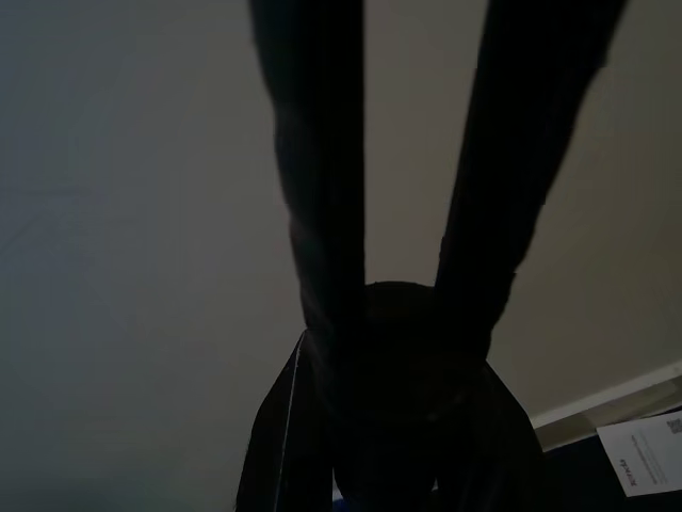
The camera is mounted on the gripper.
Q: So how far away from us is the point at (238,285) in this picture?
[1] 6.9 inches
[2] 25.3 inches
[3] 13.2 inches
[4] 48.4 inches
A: [3]
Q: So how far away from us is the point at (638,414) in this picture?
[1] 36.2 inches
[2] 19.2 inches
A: [2]
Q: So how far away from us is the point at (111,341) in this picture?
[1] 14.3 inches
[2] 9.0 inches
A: [1]
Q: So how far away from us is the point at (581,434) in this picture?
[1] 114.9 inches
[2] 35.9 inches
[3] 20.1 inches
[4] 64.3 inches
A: [3]
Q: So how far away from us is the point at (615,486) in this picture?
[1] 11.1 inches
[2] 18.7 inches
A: [2]
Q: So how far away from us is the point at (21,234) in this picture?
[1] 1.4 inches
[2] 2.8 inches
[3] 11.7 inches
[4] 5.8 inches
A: [3]
